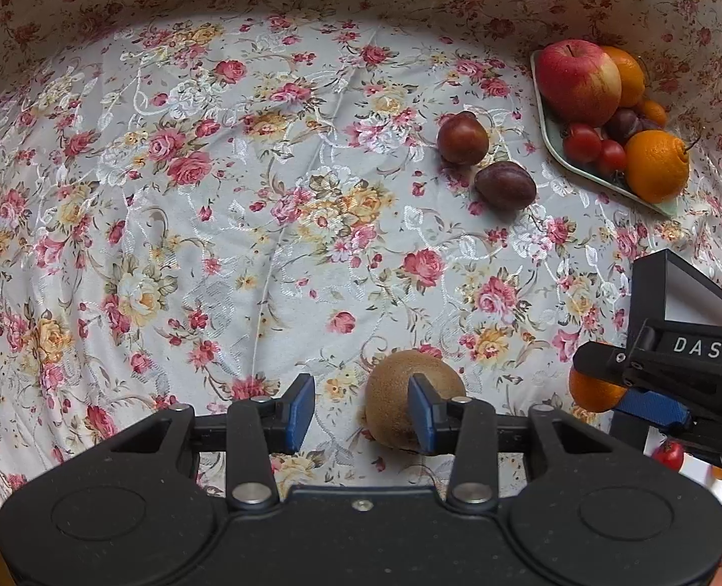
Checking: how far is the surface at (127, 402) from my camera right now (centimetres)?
Approximately 18.3 centimetres.
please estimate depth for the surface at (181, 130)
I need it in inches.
I'd estimate 8.6 inches.
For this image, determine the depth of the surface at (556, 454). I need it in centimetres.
Somewhere near 6.8 centimetres.
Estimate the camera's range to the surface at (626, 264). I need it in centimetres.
Estimated at 25.7 centimetres.
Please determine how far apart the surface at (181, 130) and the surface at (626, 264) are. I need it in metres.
That's roughly 0.357 metres.
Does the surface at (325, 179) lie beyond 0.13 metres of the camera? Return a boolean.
true
